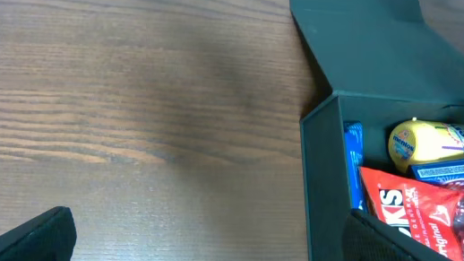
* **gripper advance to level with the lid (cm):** 26.0
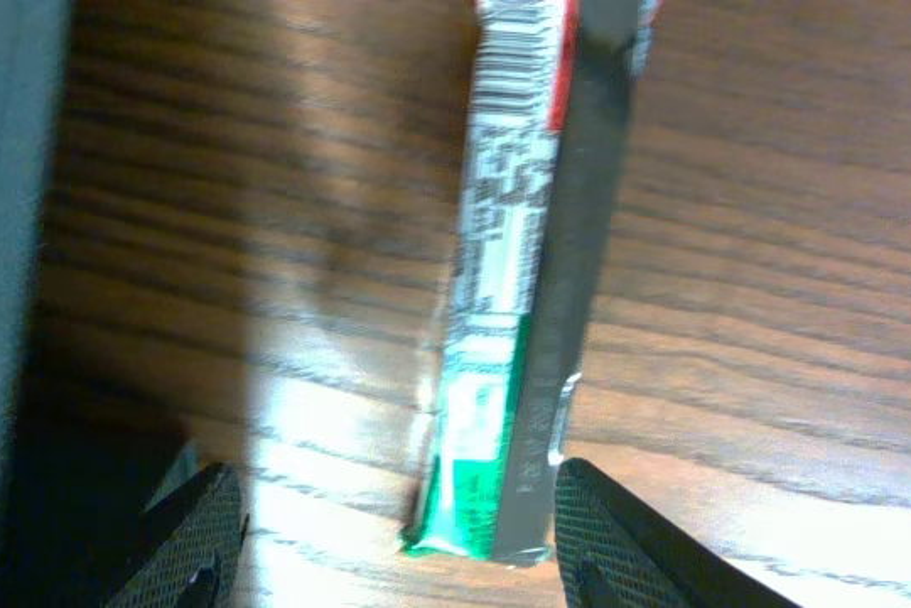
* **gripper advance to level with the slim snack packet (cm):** 3.1
